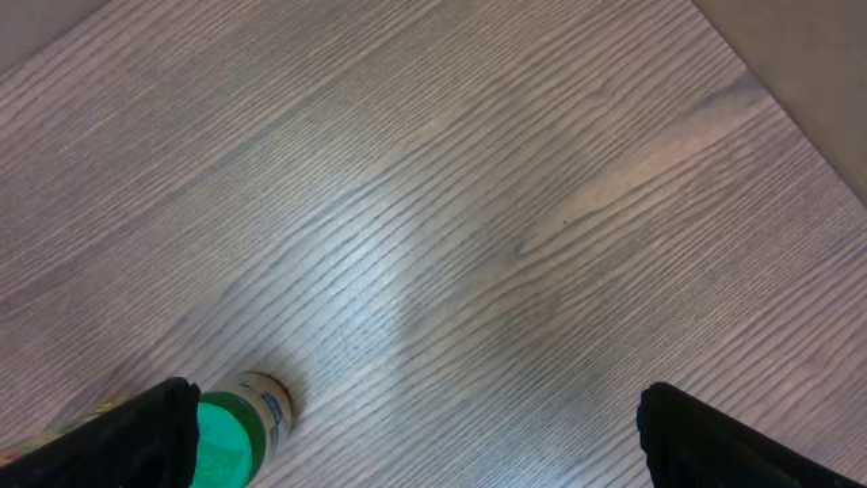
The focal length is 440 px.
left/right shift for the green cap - 12 cm left
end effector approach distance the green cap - 11 cm
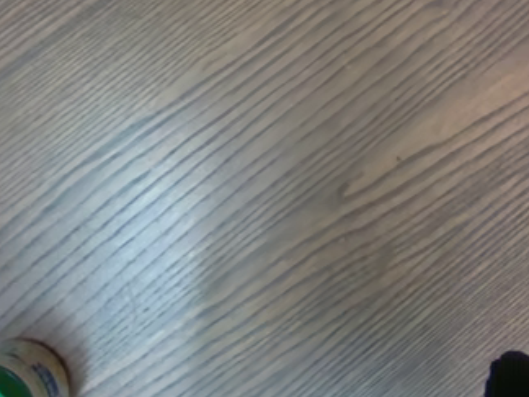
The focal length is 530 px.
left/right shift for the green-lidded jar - 12 cm left
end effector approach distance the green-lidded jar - 13 cm
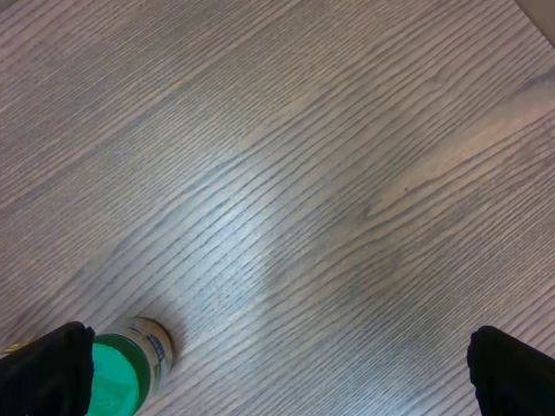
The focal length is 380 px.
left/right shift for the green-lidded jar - 12 cm left
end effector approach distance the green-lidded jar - 14 cm
